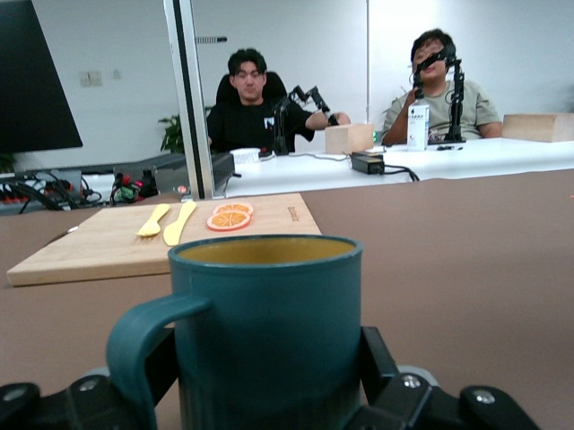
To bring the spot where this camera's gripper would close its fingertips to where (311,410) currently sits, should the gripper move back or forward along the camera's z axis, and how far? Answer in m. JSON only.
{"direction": "back", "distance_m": 0.052}

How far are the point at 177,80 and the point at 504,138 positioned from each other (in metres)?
1.348

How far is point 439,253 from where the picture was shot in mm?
365

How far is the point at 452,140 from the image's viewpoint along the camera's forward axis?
136.6 cm

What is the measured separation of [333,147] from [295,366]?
3.867ft

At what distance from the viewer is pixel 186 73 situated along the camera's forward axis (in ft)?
1.864

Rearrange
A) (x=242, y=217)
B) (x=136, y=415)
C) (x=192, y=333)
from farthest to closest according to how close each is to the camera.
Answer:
(x=242, y=217), (x=192, y=333), (x=136, y=415)

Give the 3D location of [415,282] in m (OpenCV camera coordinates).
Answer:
(0.112, 0.057, 0.307)

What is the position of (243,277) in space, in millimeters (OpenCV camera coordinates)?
(-14, 17, 103)

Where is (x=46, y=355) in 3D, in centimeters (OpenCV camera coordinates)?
(-17.1, 9.6, 24.2)

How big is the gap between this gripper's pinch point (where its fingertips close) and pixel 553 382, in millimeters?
162

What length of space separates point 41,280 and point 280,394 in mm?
349

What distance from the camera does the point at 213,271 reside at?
10.5 centimetres

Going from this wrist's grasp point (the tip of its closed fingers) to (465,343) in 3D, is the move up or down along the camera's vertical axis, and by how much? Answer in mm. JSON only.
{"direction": "down", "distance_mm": 20}

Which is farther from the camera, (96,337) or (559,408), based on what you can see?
(96,337)

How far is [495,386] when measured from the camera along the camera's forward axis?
19.1cm

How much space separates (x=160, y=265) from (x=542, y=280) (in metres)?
0.356

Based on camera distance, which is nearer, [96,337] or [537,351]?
[537,351]

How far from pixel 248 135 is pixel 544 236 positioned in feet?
5.420

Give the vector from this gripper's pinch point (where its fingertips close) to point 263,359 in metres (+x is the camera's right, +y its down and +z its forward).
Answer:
(0.002, -0.019, -0.058)

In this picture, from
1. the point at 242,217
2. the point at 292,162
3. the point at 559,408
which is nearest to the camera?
the point at 559,408

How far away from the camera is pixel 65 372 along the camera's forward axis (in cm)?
22.4

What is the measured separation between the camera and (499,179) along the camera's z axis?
67.3 cm

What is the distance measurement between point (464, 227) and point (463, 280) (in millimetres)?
148

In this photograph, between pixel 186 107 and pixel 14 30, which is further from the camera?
pixel 14 30

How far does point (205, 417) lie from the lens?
0.114 m

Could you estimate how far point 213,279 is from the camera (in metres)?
0.105
